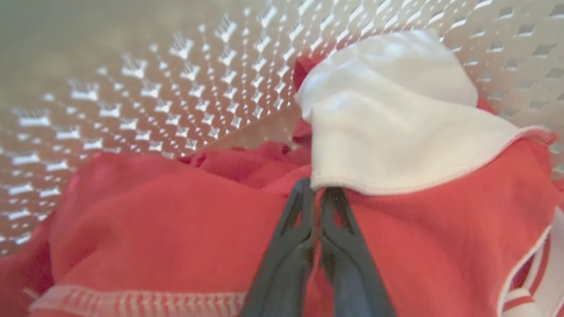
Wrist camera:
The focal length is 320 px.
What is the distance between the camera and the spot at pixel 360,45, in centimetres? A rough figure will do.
13
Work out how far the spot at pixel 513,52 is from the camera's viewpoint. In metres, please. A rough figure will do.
0.13
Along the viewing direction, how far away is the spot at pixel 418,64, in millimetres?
131
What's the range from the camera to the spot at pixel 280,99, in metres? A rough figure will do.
0.17
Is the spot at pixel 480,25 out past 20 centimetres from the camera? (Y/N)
N
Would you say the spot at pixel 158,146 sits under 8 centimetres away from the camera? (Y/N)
N
